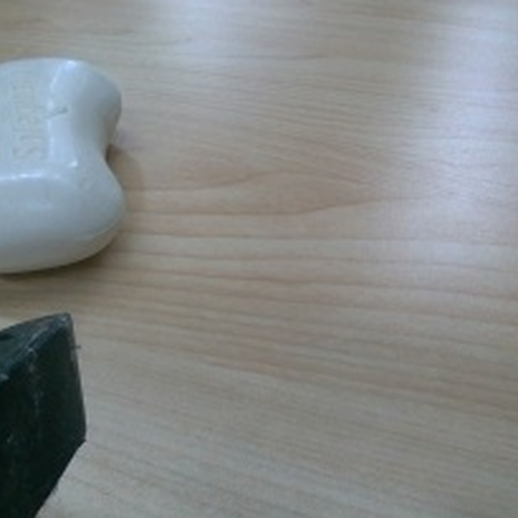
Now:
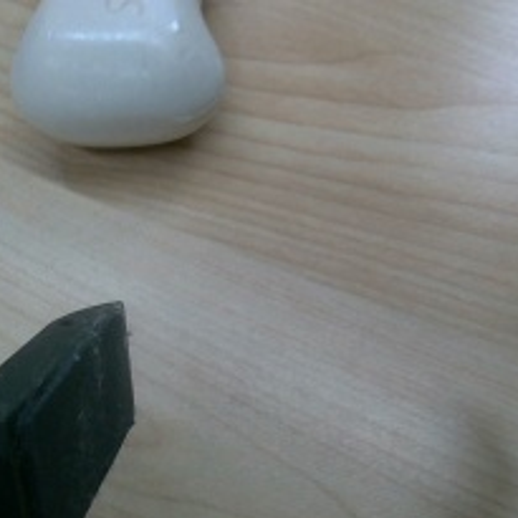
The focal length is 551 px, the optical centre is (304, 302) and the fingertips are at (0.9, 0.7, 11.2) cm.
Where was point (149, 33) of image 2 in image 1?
[51, 171]
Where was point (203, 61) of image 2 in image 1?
[101, 189]
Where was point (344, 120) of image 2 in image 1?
[238, 228]
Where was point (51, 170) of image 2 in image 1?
out of view
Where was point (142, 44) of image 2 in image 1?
[45, 179]
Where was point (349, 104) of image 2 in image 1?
[242, 216]
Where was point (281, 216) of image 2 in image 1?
[184, 313]
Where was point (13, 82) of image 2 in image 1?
out of view
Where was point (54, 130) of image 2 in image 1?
out of view
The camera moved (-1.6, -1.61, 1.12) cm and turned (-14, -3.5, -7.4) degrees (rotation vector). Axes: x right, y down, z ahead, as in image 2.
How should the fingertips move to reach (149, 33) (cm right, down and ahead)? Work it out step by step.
In image 1: (51, 171)
Lens distortion: small
Corrected for the turn = (51, 171) rotated by (14, 3.5, 7.4) degrees = (97, -10)
Disparity in x = 97 - 149 = -52 px
Pixels from centre = 97 - 304 = -207 px
Depth = (focal length * move right - pixels from centre * move ahead) / disparity = (551 * (-1.6) - (-207) * 1.12) / (-52) = (-881.6 - (-231.84)) / (-52) = -649.76 / (-52) = 12.5 cm
Right of the camera = (x - centre x) * depth / focal length = (149 - 304) * 12.5 / 551 = -3.5 cm
Down from the camera = (y - centre y) * depth / focal length = (33 - 302) * 12.5 / 551 = -6.1 cm
Offset = (right, down, depth) - fingertips = (-3.5, -6.1, 12.5) - (0.9, 0.7, 11.2) = (-4.4, -6.8, 1.3) cm
Would closing now pinch that exact spot? no
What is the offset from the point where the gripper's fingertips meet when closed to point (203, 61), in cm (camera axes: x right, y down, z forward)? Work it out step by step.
In image 1: (101, 189)
Lens distortion: small
Corrected for the turn = (101, 189) rotated by (14, 3.5, 7.4) degrees = (148, 17)
Disparity in x = 148 - 203 = -55 px
Pixels from centre = 148 - 304 = -156 px
Depth = (focal length * move right - pixels from centre * move ahead) / disparity = (551 * (-1.6) - (-156) * 1.12) / (-55) = (-881.6 - (-174.72)) / (-55) = -706.88 / (-55) = 12.9 cm
Right of the camera = (x - centre x) * depth / focal length = (203 - 304) * 12.9 / 551 = -2.4 cm
Down from the camera = (y - centre y) * depth / focal length = (61 - 302) * 12.9 / 551 = -5.6 cm
Offset = (right, down, depth) - fingertips = (-2.4, -5.6, 12.9) - (0.9, 0.7, 11.2) = (-3.3, -6.3, 1.7) cm
Would closing now pinch that exact spot? no
